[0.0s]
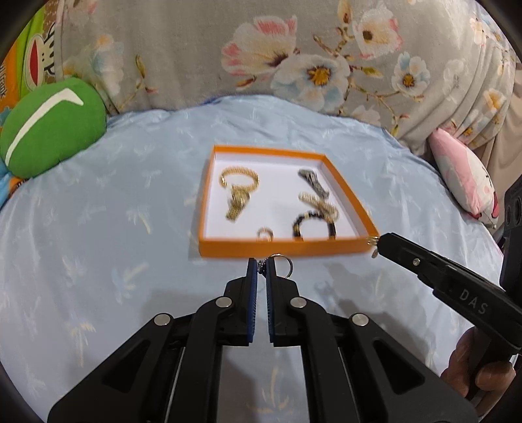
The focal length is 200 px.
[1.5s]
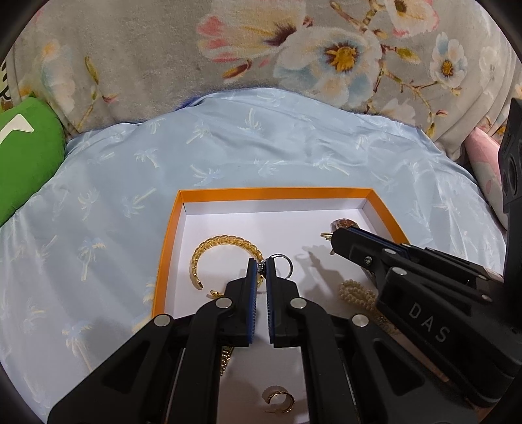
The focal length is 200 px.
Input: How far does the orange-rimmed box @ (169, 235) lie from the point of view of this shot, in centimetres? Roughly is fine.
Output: 14 cm.
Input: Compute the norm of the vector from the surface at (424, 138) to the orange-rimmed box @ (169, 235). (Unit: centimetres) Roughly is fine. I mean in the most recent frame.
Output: 61 cm.
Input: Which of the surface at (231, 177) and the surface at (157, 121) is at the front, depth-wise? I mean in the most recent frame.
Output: The surface at (231, 177).
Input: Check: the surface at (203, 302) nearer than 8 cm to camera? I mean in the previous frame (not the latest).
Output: No.
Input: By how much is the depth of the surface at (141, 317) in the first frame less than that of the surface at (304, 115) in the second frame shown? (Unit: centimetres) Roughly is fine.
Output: 17 cm.
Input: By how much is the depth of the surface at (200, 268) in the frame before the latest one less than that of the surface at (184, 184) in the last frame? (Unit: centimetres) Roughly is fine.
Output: 4 cm.
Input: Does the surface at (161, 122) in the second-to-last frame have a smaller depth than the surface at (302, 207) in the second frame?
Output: No.
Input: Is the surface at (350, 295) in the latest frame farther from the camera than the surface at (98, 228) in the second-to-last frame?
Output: No.
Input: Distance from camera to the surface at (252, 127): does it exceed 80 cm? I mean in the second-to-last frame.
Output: No.
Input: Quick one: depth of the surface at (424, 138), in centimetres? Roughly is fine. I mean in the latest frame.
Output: 38 cm.
